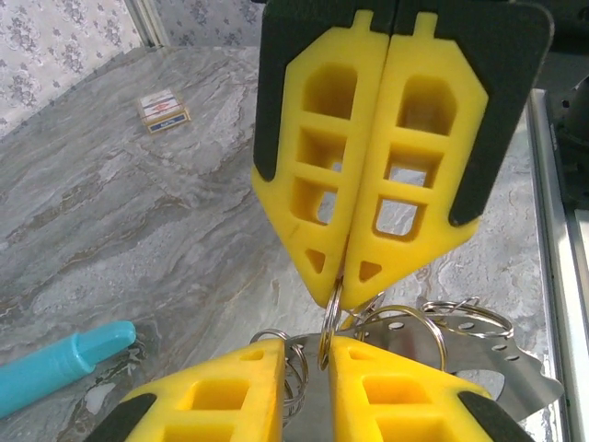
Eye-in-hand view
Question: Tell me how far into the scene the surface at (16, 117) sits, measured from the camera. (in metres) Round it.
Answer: 0.58 metres

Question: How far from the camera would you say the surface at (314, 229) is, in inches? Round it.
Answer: 3 inches

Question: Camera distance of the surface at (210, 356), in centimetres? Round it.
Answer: 27 centimetres

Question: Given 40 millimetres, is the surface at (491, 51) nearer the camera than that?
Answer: no

